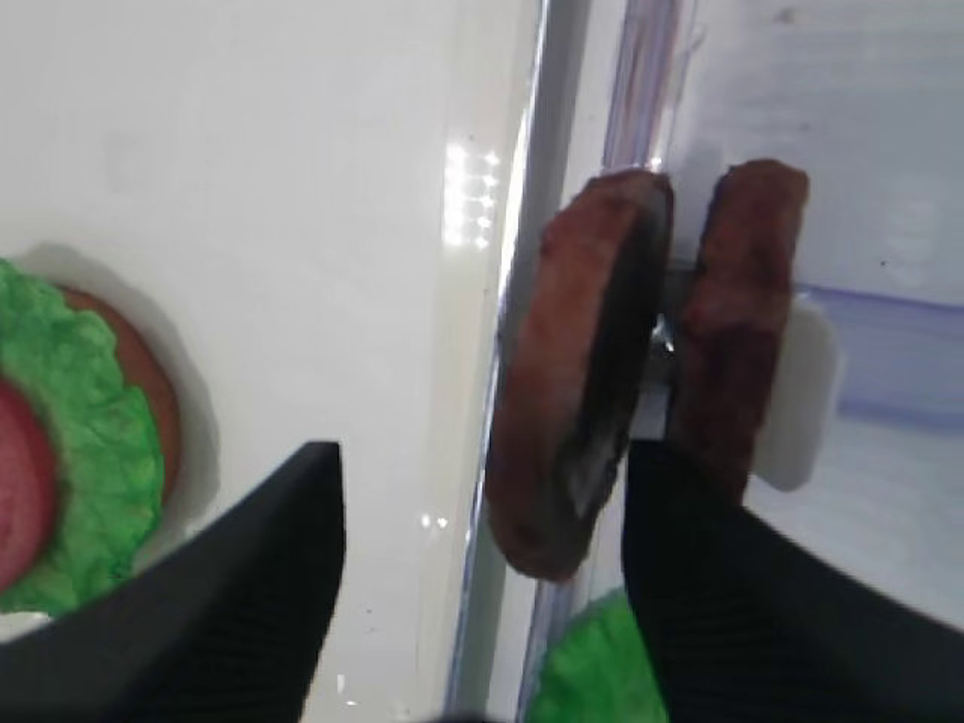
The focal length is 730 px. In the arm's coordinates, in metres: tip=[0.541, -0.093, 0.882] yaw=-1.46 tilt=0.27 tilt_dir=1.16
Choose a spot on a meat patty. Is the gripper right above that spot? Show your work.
Meat patty: pixel (582, 378)
Spot straight below the gripper: (487, 481)
Offset right in the picture: about 0.015 m
Offset up in the picture: about 0.019 m
Picture right, in the arm's axes = (cos(yaw), sin(yaw)) = (cos(-1.46), sin(-1.46)) = (0.111, -0.994)
Picture up, in the arm's axes = (-sin(yaw), cos(yaw)) = (0.994, 0.111)
Move = offset right * picture right + offset up * picture up = 0.015 * (0.111, -0.994) + 0.019 * (0.994, 0.111) = (0.021, -0.013) m
Target = tip + move = (0.541, -0.093) + (0.021, -0.013) = (0.562, -0.106) m
Length of the move = sqrt(0.021^2 + (-0.013)^2) = 0.025 m
Lined up (within 0.02 m)? 0.025 >= 0.02, so no
